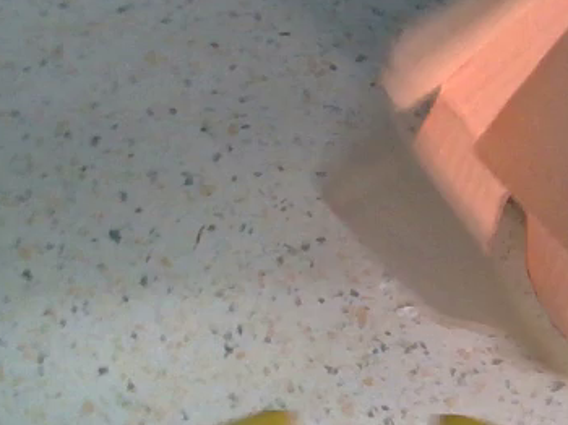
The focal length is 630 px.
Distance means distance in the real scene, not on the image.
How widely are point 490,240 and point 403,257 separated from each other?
0.03m

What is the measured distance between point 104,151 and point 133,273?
0.04m

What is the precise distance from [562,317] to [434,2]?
10.5cm

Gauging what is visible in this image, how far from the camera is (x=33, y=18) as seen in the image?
0.645 ft

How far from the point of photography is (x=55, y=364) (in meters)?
0.19

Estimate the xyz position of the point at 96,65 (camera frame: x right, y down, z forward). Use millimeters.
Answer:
(-55, -44, 196)

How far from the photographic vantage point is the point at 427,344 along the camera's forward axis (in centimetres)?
18.9

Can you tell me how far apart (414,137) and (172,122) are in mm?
73

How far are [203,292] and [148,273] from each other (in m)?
0.02

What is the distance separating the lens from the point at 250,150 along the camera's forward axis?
0.19m

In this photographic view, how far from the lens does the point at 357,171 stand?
0.19 m

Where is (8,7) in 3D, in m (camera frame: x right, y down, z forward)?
(-0.081, -0.061, 0.197)

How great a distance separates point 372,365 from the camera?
7.47 inches

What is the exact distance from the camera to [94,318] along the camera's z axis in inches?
7.62

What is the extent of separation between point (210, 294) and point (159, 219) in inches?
1.06

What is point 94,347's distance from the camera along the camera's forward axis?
0.19 meters

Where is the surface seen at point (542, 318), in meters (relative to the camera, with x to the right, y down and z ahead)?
(0.080, 0.033, 0.188)

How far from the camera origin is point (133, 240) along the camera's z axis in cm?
19.4
